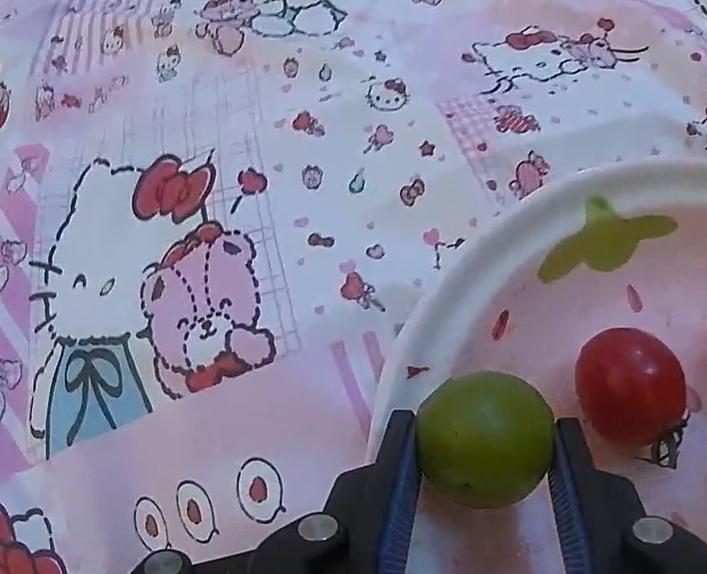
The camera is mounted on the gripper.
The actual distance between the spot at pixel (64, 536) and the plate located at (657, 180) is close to 9 in.
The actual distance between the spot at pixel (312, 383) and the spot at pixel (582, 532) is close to 3 in.
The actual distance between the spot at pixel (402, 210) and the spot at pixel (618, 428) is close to 4 in.
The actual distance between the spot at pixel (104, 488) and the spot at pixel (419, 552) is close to 4 in.
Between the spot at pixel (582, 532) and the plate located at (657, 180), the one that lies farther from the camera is the plate located at (657, 180).
